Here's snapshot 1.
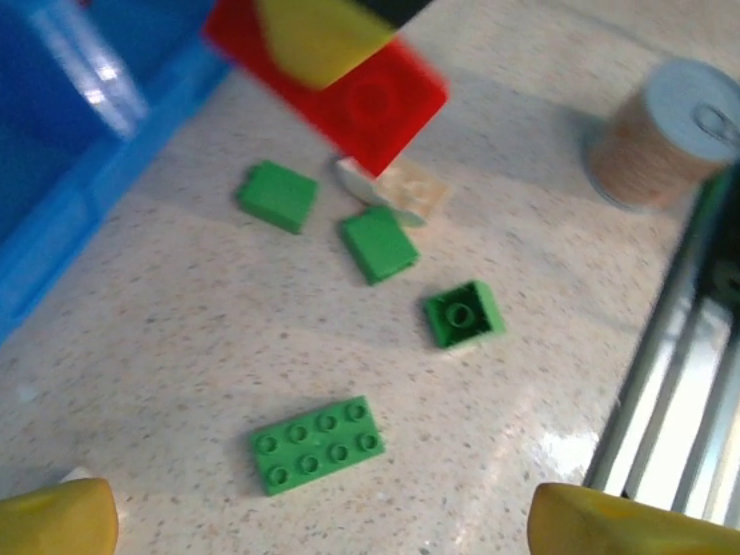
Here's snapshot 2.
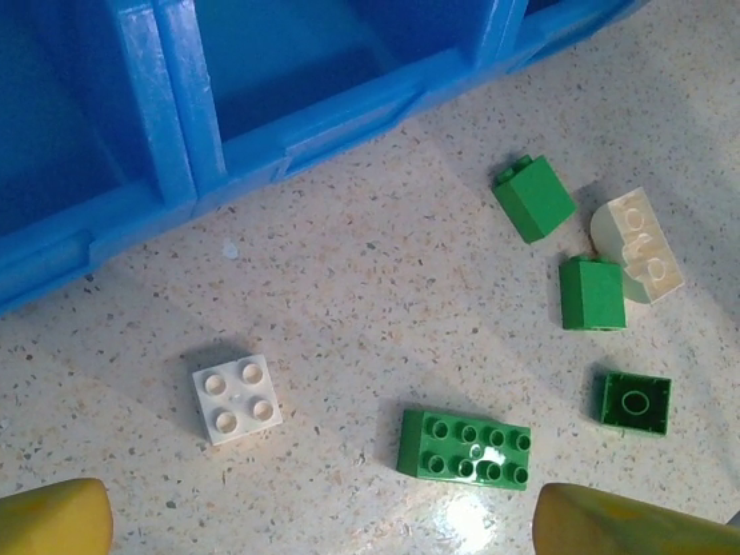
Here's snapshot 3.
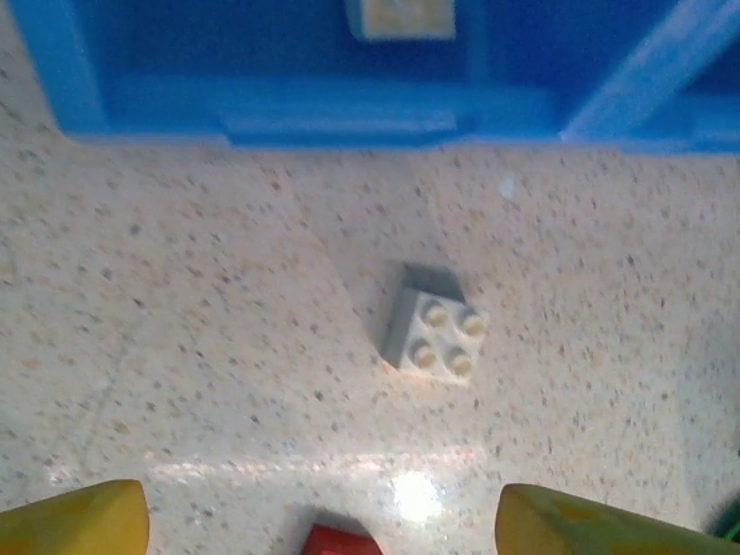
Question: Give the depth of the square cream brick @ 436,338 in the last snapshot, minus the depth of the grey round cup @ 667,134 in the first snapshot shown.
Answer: -0.105 m.

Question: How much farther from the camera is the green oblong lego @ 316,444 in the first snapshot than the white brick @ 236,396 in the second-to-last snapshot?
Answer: 0.043 m.

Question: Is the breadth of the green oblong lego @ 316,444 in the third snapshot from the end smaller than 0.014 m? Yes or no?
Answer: No.

